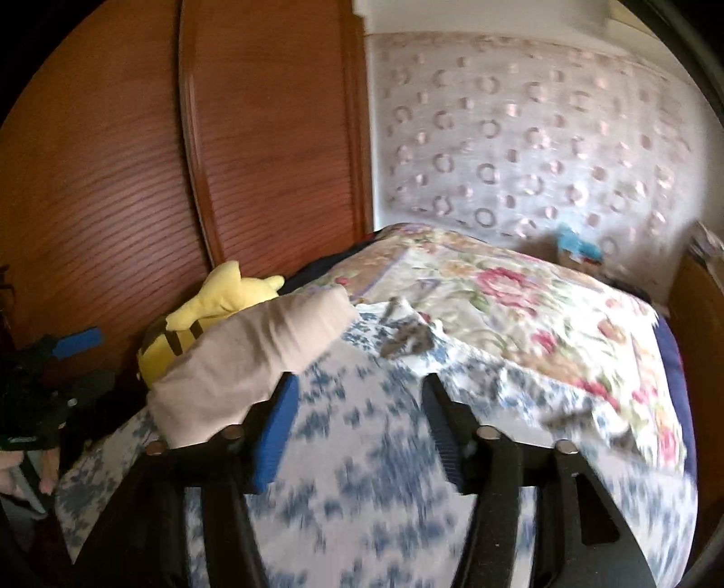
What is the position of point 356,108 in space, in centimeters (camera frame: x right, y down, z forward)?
(-2.1, -80.9, 92.4)

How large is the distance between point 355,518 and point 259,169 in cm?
84.4

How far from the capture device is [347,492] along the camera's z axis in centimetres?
18.3

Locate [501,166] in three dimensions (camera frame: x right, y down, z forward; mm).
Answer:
(876, -893, 1444)

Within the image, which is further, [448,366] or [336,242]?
[336,242]

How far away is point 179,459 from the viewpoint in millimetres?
60

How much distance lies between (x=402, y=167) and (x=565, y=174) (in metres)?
1.133

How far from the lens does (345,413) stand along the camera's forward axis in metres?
0.245

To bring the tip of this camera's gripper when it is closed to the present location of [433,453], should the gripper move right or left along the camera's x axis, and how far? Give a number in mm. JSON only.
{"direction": "right", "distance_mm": 58}

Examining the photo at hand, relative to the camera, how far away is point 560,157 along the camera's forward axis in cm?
118.1

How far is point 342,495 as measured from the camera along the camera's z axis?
0.181 m

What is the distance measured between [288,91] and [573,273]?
1.311 m

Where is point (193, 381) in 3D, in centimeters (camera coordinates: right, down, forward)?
(-17.6, 7.6, 25.0)

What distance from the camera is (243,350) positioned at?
28.4 centimetres

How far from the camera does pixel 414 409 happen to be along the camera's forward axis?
0.246 meters

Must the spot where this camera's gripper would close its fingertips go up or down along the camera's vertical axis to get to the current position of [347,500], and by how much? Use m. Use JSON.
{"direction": "down", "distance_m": 0.108}

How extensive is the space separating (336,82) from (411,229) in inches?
29.01

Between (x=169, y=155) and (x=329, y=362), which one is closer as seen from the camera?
(x=329, y=362)

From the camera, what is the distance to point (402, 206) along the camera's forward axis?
2003 millimetres

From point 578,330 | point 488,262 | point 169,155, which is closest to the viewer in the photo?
point 169,155

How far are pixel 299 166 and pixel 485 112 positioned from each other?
4.277ft

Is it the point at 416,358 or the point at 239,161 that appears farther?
the point at 239,161

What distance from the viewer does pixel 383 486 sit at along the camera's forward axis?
0.186 meters

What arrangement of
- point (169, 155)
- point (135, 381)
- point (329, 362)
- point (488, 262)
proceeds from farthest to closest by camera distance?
1. point (488, 262)
2. point (135, 381)
3. point (169, 155)
4. point (329, 362)

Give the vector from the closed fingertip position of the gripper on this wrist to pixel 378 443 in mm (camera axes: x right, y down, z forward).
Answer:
(14, 78, 89)

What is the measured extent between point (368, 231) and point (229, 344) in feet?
3.662

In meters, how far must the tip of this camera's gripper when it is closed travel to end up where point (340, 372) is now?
0.167
